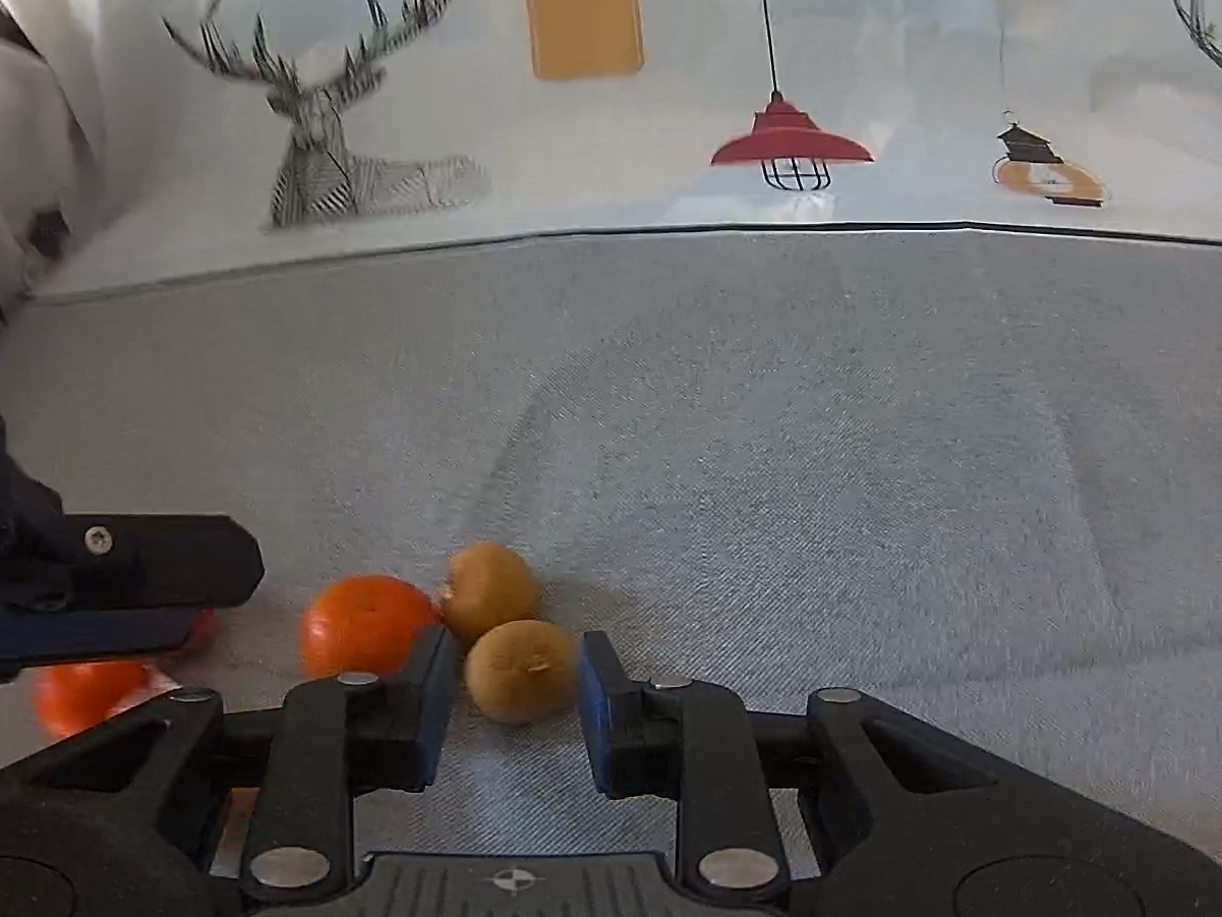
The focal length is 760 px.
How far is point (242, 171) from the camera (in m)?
0.411
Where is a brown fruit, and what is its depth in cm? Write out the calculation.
Pixel: (519, 669)
Edges: (520, 620), (520, 726)
Span in the image = 726 − 620 = 106 px
Real span ≈ 2.7 cm
Distance = focal length × real span / span in the image = 760 × 2.7 / 106 = 19.4 cm
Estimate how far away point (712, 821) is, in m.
0.066
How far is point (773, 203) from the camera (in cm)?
31.5
